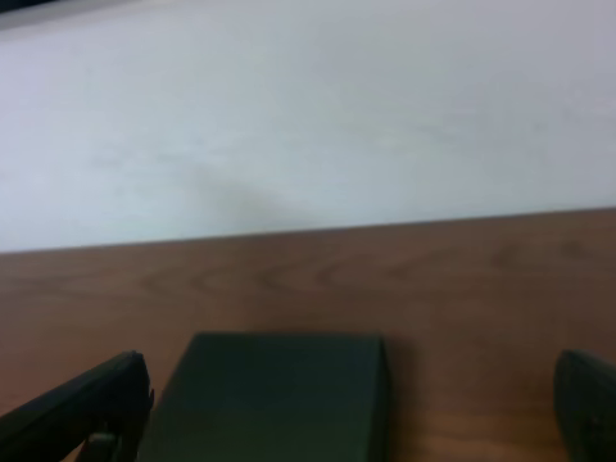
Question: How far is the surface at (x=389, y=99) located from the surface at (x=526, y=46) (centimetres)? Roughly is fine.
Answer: About 18 cm apart.

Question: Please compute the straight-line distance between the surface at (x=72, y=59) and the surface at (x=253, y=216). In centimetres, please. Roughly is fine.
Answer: It comes to 35 cm.

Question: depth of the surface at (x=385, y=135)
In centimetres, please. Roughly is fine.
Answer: I'd estimate 58 cm.

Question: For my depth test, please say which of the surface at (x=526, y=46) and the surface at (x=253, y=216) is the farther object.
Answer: I'd go with the surface at (x=253, y=216).

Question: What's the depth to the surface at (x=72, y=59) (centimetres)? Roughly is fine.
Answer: 63 cm.

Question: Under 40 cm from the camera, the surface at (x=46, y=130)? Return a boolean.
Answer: false

